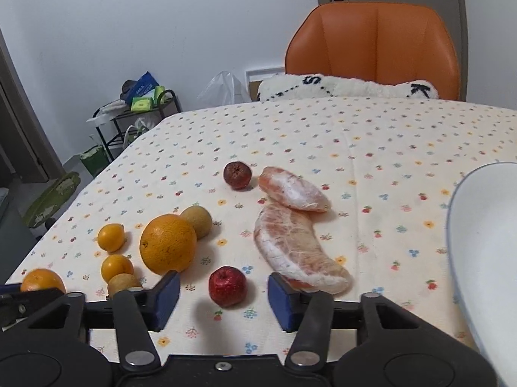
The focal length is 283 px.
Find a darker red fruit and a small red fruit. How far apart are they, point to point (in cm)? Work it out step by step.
Darker red fruit: pixel (236, 175), depth ≈ 25.3 cm
Small red fruit: pixel (227, 286), depth ≈ 16.3 cm
Difference across the image ≈ 7.8 cm
Depth difference = 25.3 - 16.3 = 9.0 cm
Straight-line distance = √(difference across the image² + depth difference²) = √(7.8² + 9.0²) = 11.9 cm
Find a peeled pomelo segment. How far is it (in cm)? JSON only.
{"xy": [298, 250], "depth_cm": 17.1}
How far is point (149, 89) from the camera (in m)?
1.756
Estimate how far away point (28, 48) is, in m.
1.772
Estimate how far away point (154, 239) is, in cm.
18.3
